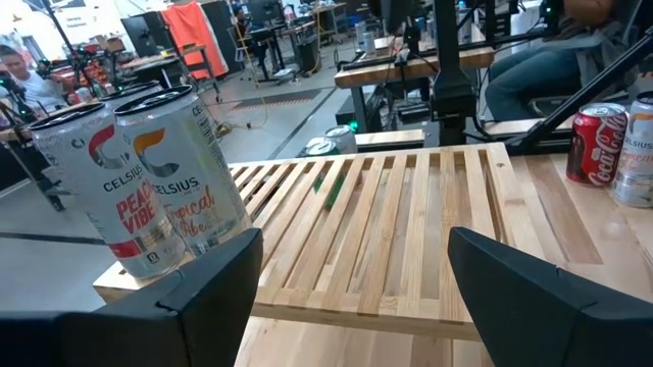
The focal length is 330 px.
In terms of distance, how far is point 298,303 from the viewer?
248 millimetres

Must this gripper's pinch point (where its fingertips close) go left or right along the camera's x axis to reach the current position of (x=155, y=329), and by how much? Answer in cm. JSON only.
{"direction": "left", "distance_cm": 3.7}

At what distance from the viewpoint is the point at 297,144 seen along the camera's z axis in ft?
10.500

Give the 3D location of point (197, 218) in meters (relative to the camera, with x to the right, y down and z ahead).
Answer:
(-0.099, 0.024, 0.249)

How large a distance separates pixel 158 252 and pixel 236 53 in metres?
6.071

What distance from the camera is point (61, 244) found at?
2624 mm

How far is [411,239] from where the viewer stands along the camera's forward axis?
0.281 meters

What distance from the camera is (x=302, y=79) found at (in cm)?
536.2

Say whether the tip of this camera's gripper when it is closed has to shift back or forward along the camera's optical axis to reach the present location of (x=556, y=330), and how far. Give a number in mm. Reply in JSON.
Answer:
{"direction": "back", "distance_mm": 46}

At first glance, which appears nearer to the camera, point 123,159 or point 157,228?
point 123,159

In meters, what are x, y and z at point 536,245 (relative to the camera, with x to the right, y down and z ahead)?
(0.155, 0.044, 0.245)

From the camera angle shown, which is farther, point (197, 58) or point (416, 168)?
point (197, 58)

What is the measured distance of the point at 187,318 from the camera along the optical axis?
0.061m

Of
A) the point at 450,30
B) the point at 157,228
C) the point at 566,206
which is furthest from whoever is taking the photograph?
the point at 450,30

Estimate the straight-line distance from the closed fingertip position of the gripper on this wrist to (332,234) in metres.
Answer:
0.204

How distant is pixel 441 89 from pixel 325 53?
5.750m

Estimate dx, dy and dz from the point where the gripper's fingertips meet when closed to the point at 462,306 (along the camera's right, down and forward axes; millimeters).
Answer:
(78, 59, 105)

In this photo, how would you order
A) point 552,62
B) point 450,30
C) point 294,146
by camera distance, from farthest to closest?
point 294,146
point 552,62
point 450,30

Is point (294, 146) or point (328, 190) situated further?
point (294, 146)

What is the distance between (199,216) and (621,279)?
477 millimetres

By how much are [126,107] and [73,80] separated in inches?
163.03

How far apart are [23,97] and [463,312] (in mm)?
4176

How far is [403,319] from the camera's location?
218 mm

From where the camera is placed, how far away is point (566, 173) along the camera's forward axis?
57.7 centimetres

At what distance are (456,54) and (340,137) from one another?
0.279 m

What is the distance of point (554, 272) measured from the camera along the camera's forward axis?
0.072 metres

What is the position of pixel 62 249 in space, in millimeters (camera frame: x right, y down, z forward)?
(-2075, 491, 2552)
